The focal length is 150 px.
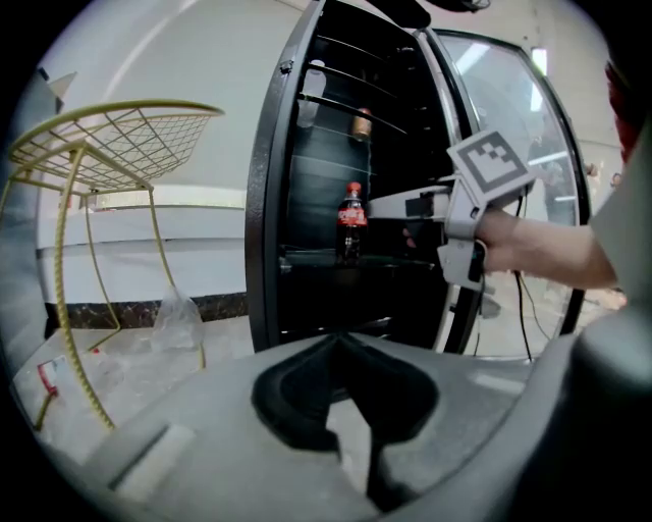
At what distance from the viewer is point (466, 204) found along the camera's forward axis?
0.11m

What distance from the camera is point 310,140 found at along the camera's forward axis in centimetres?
42.4

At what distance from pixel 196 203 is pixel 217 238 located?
27.6 centimetres

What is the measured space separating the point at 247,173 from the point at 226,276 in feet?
1.62

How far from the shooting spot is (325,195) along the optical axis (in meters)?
0.48

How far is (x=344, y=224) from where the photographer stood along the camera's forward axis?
29.5cm

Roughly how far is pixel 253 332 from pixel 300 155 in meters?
0.49

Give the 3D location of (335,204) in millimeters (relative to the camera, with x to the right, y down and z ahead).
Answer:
(7, -181, 493)

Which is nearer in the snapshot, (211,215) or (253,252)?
(253,252)

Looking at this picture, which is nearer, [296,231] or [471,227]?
[471,227]

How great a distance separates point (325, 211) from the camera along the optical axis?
485mm

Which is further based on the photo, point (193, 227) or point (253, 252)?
point (193, 227)

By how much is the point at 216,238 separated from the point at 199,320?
11.33 inches

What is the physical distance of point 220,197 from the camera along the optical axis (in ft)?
1.90

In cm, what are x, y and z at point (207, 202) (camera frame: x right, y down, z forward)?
(-56.2, -25.1, 54.8)

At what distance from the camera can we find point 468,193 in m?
0.10

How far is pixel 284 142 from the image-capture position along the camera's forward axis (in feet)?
0.46
